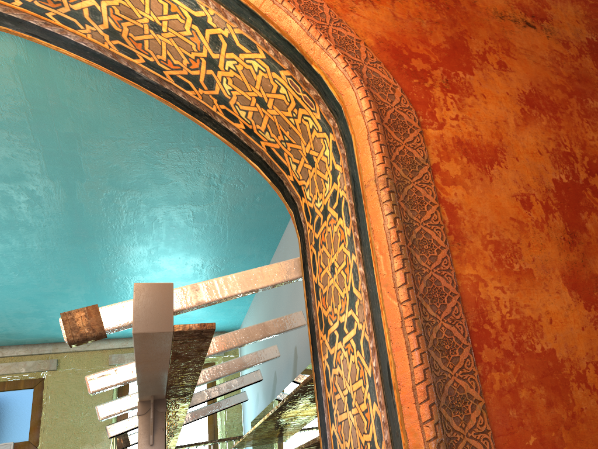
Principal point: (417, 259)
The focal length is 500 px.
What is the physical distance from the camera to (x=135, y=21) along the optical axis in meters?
2.78

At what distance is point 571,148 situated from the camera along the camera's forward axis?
301 cm

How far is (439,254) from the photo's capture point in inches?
87.4

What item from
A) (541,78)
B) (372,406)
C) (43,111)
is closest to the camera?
(372,406)

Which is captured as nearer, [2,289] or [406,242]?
[406,242]

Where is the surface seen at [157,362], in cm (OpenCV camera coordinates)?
(-149, 58, 284)

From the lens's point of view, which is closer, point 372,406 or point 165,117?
point 372,406

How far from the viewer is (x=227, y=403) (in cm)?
717

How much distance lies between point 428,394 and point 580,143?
198cm

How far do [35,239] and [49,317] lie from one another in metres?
2.44

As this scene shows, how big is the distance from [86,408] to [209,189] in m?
5.23

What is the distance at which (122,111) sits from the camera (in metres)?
3.85

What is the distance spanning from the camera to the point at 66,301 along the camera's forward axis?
6.70m

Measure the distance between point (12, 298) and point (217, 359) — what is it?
3425mm

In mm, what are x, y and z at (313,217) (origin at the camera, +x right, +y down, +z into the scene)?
(-631, -255, 2952)

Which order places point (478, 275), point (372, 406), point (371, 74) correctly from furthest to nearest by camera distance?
point (371, 74), point (478, 275), point (372, 406)

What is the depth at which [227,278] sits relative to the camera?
304 centimetres

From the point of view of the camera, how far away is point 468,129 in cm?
268

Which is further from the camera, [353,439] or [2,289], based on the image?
[2,289]

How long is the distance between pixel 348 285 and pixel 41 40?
2.53 metres

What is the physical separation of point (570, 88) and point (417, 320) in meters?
2.16

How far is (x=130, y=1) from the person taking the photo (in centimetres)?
268

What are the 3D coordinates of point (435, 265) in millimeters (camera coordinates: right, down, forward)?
(75, 24, 2179)
